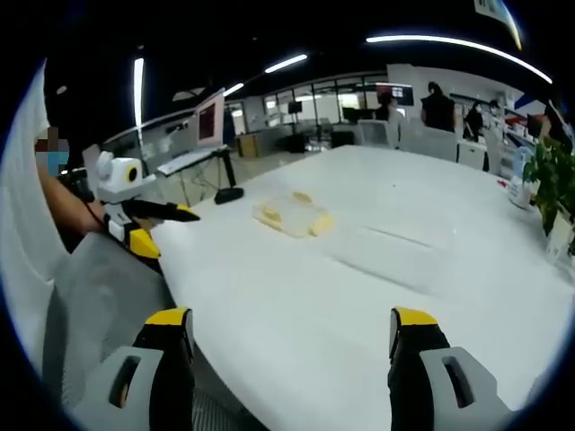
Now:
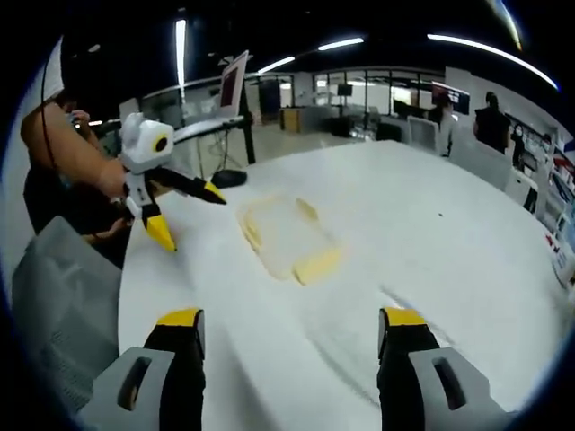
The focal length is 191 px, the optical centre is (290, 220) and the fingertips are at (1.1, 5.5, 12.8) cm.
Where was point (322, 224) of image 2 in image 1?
[316, 204]
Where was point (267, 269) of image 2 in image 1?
[287, 234]
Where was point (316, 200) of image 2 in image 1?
[305, 194]
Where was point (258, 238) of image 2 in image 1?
[277, 218]
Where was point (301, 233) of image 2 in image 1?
[303, 212]
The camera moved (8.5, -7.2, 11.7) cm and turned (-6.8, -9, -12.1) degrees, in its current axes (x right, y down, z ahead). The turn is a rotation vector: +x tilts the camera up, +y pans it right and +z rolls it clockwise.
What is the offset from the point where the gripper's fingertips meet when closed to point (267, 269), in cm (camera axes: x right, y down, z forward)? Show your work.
In image 1: (287, 234)
Lens distortion: small
Without the rotation = (287, 234) rotated by (6.8, 9, 12.1) degrees = (316, 214)
Parallax in y = 214 - 269 = -55 px
Pixels from centre = 214 - 220 = -6 px
Depth = (focal length * move down - pixels from centre * move ahead) / parallax = (191 * (-7.2) - (-6) * 11.7) / (-55) = (-1375.2 - (-70.2)) / (-55) = -1305 / (-55) = 23.7 cm
Right of the camera ~ -3.0 cm
Down from the camera ~ 6.3 cm
From the fingertips = (right, down, depth) - fingertips = (-3.0, 6.3, 23.7) - (1.1, 5.5, 12.8) = (-4.1, 0.8, 10.9) cm
Between the fingers? no
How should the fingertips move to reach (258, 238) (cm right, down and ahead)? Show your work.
In image 1: (277, 218)
Lens distortion: small
Without the rotation = (277, 218) rotated by (6.8, 9, 12.1) degrees = (310, 196)
Parallax in x = 310 - 258 = 52 px
Pixels from centre = 310 - 290 = 20 px
Depth = (focal length * move right - pixels from centre * move ahead) / parallax = (191 * 8.5 - 20 * 11.7) / 52 = (1623.5 - 234) / 52 = 1389.5 / 52 = 26.7 cm
Right of the camera = (x - centre x) * depth / focal length = (258 - 290) * 26.7 / 191 = -4.5 cm
Down from the camera = (y - centre y) * depth / focal length = (238 - 220) * 26.7 / 191 = 2.5 cm
From the fingertips = (right, down, depth) - fingertips = (-4.5, 2.5, 26.7) - (1.1, 5.5, 12.8) = (-5.6, -3.0, 13.9) cm
Between the fingers? no
